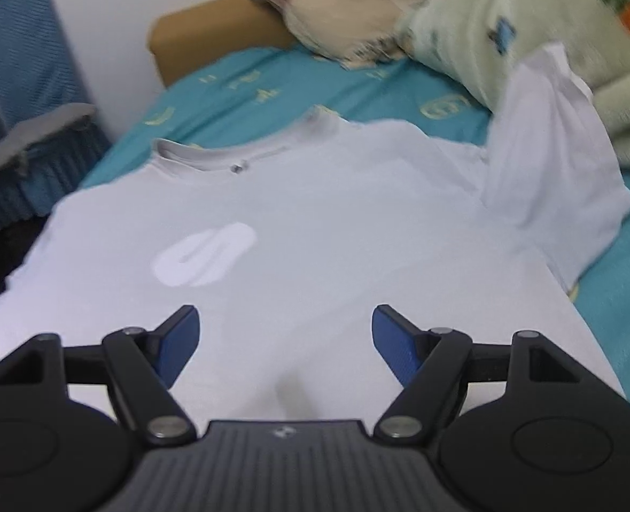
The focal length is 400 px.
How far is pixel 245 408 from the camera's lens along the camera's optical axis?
0.712 ft

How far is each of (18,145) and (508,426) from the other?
1168mm

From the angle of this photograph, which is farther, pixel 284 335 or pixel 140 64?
pixel 140 64

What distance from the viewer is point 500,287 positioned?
0.813 feet

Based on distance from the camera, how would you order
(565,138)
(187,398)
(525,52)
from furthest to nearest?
(525,52) > (565,138) > (187,398)

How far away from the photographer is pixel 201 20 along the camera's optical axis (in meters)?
0.898

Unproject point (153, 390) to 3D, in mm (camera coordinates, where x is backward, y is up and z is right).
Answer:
(-67, -26, -30)

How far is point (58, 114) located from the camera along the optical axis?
97.0 centimetres

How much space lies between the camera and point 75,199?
44.0 cm

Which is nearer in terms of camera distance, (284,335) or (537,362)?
(537,362)

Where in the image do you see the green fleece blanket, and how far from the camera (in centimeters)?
(600, 26), 26.2 centimeters

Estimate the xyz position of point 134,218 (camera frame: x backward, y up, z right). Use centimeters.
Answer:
(-40.2, 3.8, -19.7)

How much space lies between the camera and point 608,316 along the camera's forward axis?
0.225 metres

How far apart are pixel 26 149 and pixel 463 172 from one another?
99.9 centimetres

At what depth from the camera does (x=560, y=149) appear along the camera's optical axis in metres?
0.304

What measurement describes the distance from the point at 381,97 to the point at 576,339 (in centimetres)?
48.4

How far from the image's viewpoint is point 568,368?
0.240 ft

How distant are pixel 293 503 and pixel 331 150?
0.403 metres
